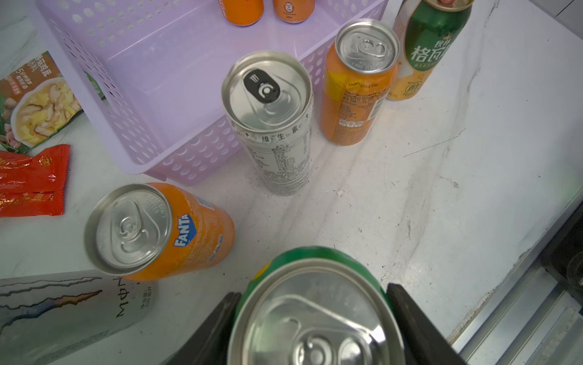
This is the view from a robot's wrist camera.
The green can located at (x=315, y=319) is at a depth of 6.9 cm.
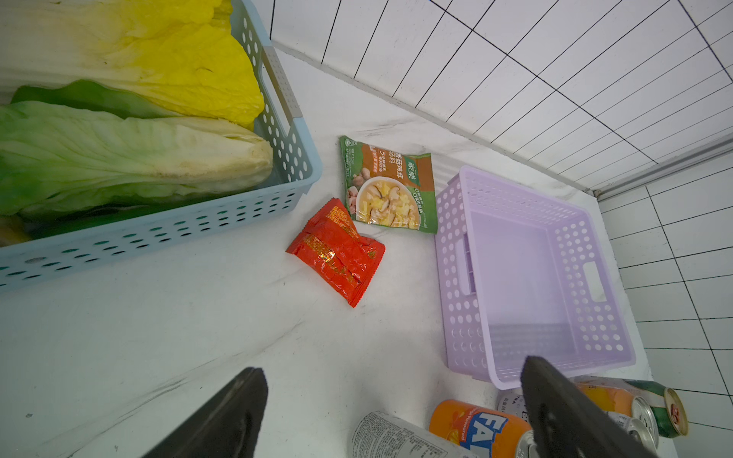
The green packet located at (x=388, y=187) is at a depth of 36.6 cm.
